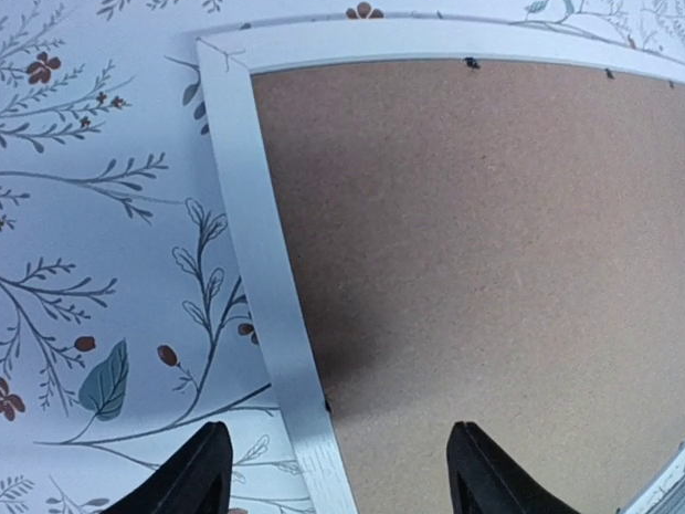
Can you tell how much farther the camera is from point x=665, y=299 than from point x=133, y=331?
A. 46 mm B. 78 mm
B
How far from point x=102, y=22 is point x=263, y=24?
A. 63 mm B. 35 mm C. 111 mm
A
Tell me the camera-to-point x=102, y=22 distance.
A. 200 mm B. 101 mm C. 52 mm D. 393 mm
B
